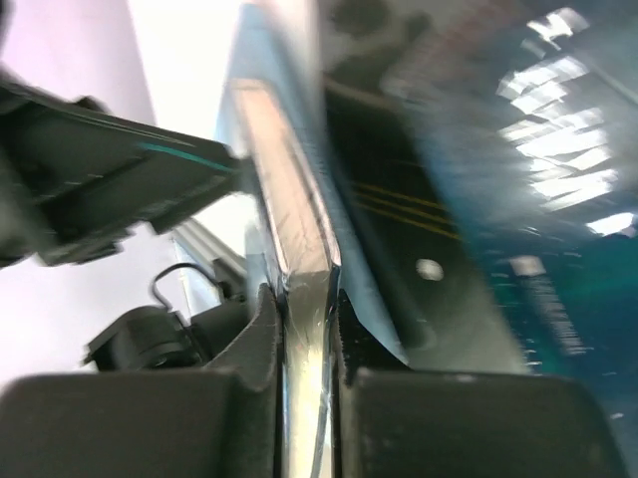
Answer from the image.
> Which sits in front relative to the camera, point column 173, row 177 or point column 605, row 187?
point column 605, row 187
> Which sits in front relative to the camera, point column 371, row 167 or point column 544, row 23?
point column 544, row 23
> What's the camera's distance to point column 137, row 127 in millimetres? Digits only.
163
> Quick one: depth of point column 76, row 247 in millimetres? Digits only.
161
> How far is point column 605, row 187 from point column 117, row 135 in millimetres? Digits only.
177
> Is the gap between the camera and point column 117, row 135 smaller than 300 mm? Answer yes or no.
Yes
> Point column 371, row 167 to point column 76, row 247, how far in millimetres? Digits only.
134
